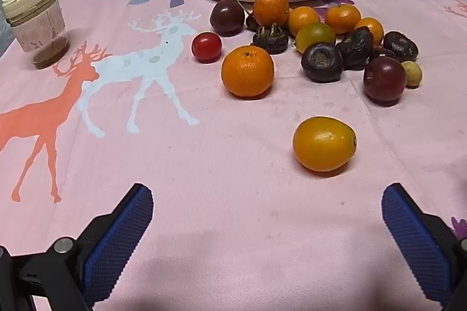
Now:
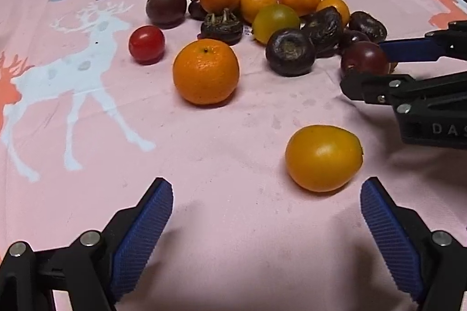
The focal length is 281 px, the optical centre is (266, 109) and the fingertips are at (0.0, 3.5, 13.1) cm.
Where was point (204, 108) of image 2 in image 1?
[243, 99]
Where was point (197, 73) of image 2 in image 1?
[237, 71]
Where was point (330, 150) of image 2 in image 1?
[326, 136]
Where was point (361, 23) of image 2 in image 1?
[393, 42]
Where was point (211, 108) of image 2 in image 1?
[248, 100]
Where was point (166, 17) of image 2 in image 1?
[226, 26]
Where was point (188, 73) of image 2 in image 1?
[231, 71]
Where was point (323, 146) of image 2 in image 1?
[322, 133]
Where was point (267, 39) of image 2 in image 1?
[304, 50]
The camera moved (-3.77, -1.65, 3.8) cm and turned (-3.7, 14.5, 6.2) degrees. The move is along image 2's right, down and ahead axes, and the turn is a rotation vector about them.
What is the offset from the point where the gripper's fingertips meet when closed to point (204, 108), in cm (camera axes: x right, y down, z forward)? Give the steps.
Same point in image 1: (243, 99)
Lens distortion: small
With the camera's turn undone = (243, 99) rotated by (3.7, -14.5, -6.2) degrees = (166, 86)
Parallax in x = 166 - 204 = -38 px
Pixels from centre = 166 - 266 = -100 px
Depth = (focal length * move right - pixels from centre * move ahead) / parallax = (281 * (-3.77) - (-100) * 3.8) / (-38) = (-1059.37 - (-380)) / (-38) = -679.37 / (-38) = 17.9 cm
Right of the camera = (x - centre x) * depth / focal length = (204 - 266) * 17.9 / 281 = -3.9 cm
Down from the camera = (y - centre y) * depth / focal length = (108 - 109) * 17.9 / 281 = -0.1 cm
Offset = (right, down, depth) - fingertips = (-3.9, -0.1, 17.9) - (0.0, 3.5, 13.1) = (-3.9, -3.6, 4.8) cm
Between the fingers? no
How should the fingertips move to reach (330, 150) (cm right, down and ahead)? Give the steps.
Same point in image 1: (326, 136)
Lens distortion: small
With the camera's turn undone = (326, 136) rotated by (3.7, -14.5, -6.2) degrees = (256, 115)
Parallax in x = 256 - 330 = -74 px
Pixels from centre = 256 - 266 = -10 px
Depth = (focal length * move right - pixels from centre * move ahead) / parallax = (281 * (-3.77) - (-10) * 3.8) / (-74) = (-1059.37 - (-38)) / (-74) = -1021.37 / (-74) = 13.8 cm
Right of the camera = (x - centre x) * depth / focal length = (330 - 266) * 13.8 / 281 = 3.1 cm
Down from the camera = (y - centre y) * depth / focal length = (150 - 109) * 13.8 / 281 = 2.0 cm
Offset = (right, down, depth) - fingertips = (3.1, 2.0, 13.8) - (0.0, 3.5, 13.1) = (3.1, -1.5, 0.7) cm
Between the fingers? maybe
